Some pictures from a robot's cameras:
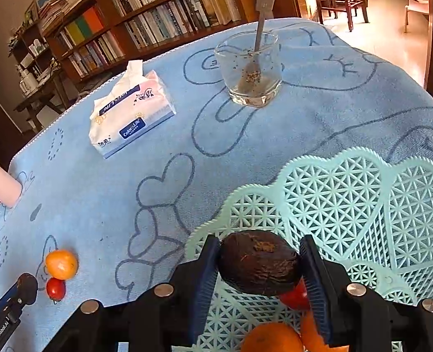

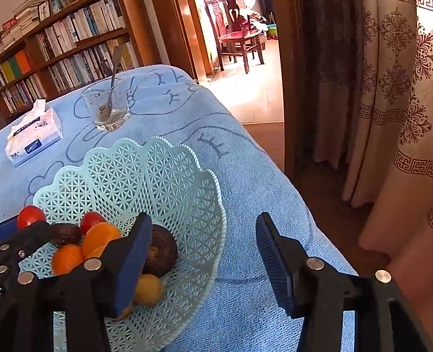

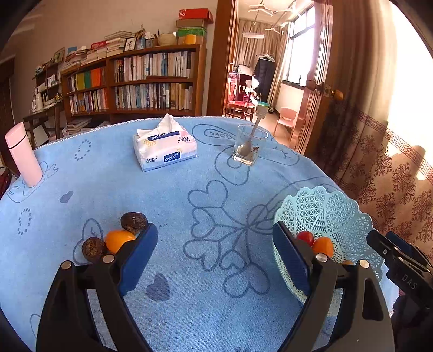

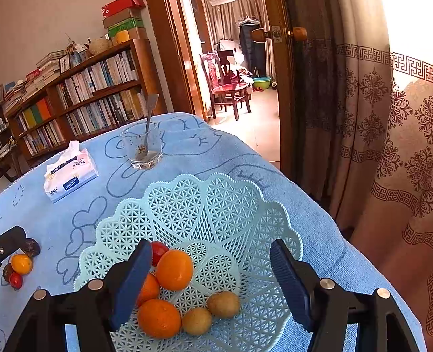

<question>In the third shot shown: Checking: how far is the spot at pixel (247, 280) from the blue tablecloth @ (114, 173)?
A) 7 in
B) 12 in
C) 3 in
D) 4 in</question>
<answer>B) 12 in</answer>
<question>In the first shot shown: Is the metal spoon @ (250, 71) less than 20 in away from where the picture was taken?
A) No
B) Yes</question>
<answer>B) Yes</answer>
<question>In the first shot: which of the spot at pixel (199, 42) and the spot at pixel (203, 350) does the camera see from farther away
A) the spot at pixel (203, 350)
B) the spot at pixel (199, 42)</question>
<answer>B) the spot at pixel (199, 42)</answer>
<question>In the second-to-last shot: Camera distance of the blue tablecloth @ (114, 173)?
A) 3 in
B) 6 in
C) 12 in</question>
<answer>C) 12 in</answer>
